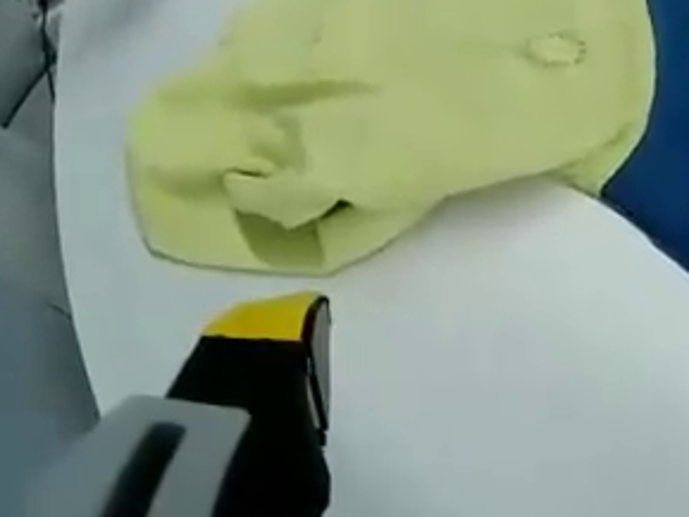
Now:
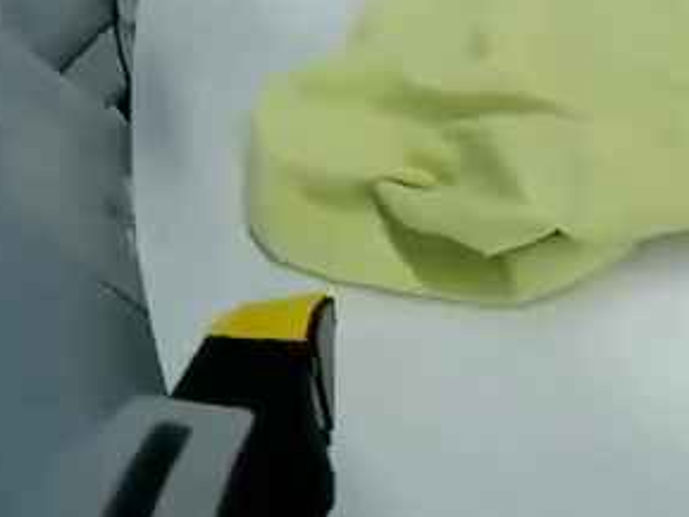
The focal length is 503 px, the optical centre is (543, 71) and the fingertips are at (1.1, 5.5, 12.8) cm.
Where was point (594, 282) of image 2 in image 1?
[393, 247]
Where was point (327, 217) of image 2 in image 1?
[191, 210]
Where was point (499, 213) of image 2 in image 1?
[299, 189]
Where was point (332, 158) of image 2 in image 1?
[185, 156]
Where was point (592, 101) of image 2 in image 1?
[405, 75]
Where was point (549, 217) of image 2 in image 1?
[339, 190]
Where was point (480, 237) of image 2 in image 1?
[288, 213]
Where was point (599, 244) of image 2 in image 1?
[388, 210]
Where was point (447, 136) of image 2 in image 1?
[278, 125]
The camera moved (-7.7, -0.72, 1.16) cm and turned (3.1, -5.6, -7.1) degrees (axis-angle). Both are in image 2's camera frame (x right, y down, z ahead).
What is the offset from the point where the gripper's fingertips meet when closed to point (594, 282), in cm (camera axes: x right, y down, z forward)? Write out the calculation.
In image 1: (393, 247)
Lens distortion: too large to triangulate
Depth ≈ 19.7 cm
Right of the camera ≈ 2.1 cm
Down from the camera ≈ 8.8 cm
Offset = (right, down, depth) - fingertips = (2.1, 8.8, 19.7) - (1.1, 5.5, 12.8) = (1.0, 3.3, 6.9) cm
Is that point where the fingertips would close? no
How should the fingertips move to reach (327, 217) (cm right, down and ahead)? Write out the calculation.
In image 1: (191, 210)
Lens distortion: too large to triangulate
Depth ≈ 22.8 cm
Right of the camera ≈ -10.8 cm
Down from the camera ≈ 7.4 cm
Offset = (right, down, depth) - fingertips = (-10.8, 7.4, 22.8) - (1.1, 5.5, 12.8) = (-11.9, 1.9, 10.0) cm
Is that point where the fingertips would close? no
